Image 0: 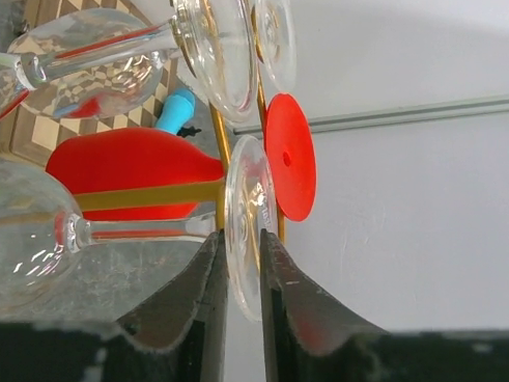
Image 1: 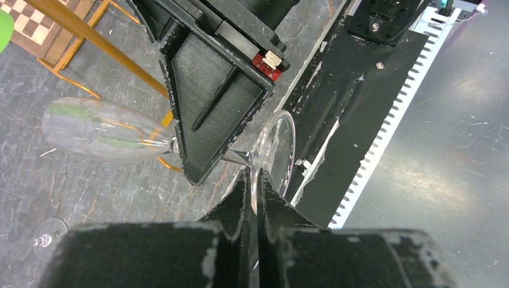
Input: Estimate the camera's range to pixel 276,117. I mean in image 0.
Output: Looks like 9.8 inches.
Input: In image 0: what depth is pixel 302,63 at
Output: Estimated at 32.3 inches.
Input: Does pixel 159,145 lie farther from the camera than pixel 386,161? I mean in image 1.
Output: no
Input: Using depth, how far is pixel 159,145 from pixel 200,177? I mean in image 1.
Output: Roughly 2.0 inches in a straight line.
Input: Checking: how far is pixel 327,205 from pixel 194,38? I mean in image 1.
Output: My estimate is 10.1 inches.
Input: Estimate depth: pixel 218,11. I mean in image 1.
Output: Roughly 5.5 inches.
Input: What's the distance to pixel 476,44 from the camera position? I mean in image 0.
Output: Estimated at 29.8 inches.
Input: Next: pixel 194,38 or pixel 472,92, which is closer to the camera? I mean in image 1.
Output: Pixel 194,38, I think.
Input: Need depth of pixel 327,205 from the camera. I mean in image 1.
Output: Depth: 12.8 inches.
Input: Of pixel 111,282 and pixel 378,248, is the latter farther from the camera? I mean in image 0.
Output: yes
